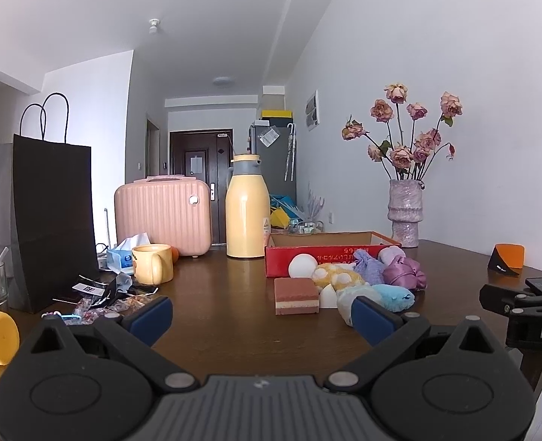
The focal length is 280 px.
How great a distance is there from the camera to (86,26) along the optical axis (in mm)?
1823

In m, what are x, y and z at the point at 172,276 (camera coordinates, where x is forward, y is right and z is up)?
(0.623, -0.231, -0.132)

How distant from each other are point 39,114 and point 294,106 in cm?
334.7

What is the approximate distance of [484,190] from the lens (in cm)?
74.4

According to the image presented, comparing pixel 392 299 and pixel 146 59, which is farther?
pixel 146 59

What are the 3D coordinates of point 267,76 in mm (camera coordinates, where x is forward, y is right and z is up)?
(3621, -46, 2044)

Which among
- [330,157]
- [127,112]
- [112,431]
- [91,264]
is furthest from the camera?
[127,112]

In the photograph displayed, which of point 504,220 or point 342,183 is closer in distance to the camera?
point 504,220

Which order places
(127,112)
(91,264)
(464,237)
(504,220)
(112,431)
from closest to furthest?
(112,431) < (91,264) < (504,220) < (464,237) < (127,112)

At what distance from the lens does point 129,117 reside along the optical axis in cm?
275.2

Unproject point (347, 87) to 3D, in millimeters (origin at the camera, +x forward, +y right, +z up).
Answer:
(1814, 551, 956)

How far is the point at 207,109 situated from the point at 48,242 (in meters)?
4.96

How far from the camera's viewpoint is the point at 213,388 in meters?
0.05

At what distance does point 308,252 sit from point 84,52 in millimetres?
3449

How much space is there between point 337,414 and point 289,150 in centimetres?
351.8

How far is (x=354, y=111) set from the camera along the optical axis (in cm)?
174.5

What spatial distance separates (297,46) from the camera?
2.73 metres

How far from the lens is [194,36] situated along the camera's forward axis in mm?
2522

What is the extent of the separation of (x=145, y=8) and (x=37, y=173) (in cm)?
246.2

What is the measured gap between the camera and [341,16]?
1705 millimetres

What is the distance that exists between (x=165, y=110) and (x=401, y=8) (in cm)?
437.9

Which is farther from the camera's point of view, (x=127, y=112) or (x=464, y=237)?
(x=127, y=112)

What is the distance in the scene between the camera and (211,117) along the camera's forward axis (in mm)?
4884
